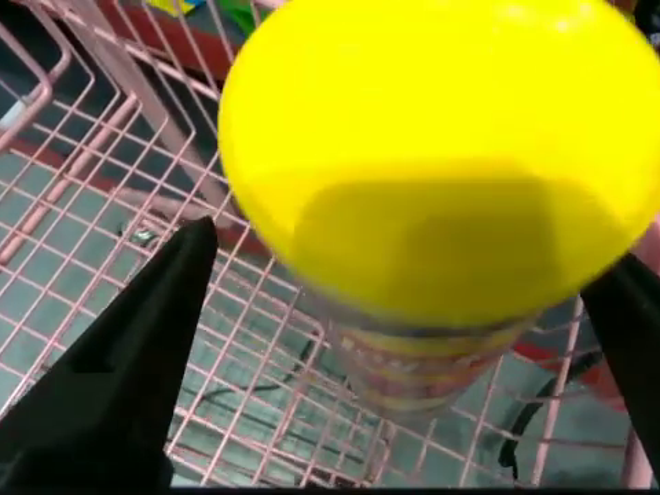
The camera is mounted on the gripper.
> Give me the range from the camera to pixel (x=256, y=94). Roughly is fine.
Roughly 7 centimeters.
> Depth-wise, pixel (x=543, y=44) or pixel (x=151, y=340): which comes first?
Pixel (x=543, y=44).
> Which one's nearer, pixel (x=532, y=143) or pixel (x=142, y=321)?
Pixel (x=532, y=143).
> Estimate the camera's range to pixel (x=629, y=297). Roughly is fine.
Roughly 9 centimeters.
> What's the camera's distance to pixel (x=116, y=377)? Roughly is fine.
Roughly 8 centimeters.
